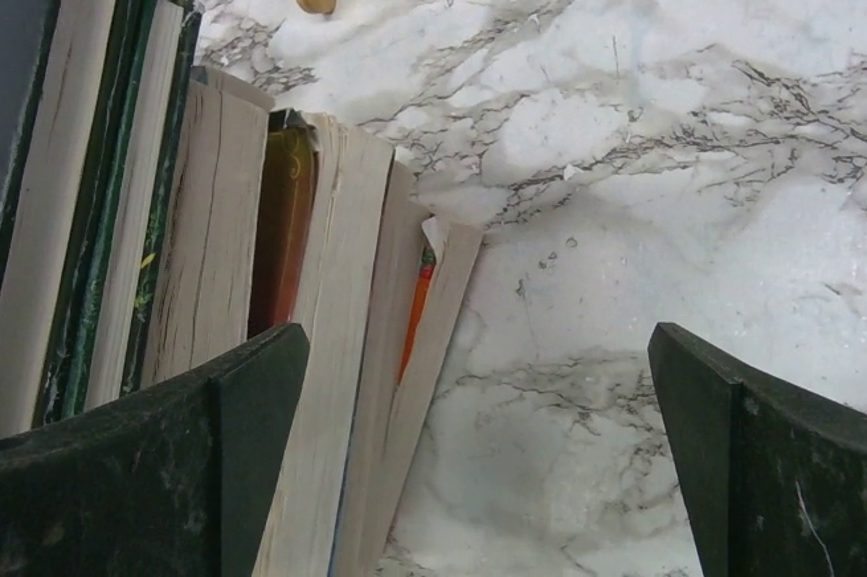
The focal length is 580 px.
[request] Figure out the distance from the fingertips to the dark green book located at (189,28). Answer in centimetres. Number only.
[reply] 10.8
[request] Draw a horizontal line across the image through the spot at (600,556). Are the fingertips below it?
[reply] no
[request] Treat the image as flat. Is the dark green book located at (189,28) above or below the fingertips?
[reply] above
